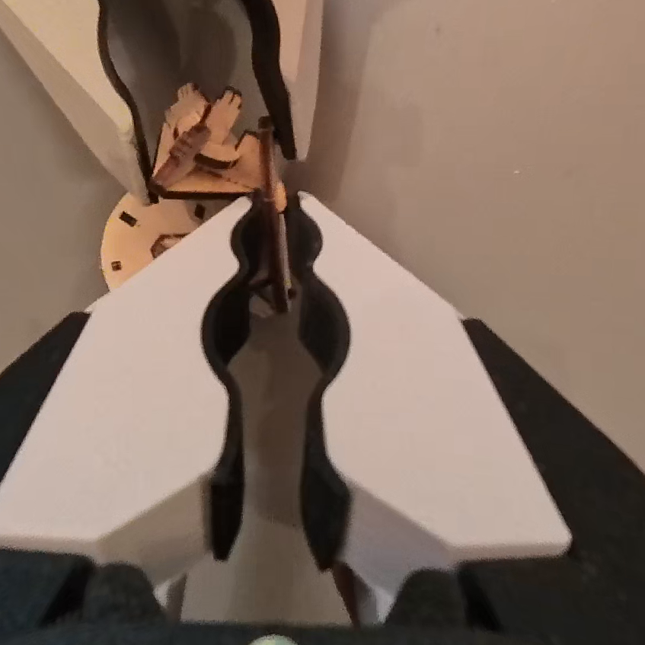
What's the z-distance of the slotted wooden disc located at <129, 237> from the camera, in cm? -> Approximately 19.8 cm.
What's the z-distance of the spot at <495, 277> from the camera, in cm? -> Approximately 19.5 cm.
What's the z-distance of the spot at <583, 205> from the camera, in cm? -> Approximately 18.8 cm.
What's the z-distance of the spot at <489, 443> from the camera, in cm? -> Approximately 7.8 cm.
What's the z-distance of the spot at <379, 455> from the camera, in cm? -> Approximately 7.6 cm.
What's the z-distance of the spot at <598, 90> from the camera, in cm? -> Approximately 18.1 cm.
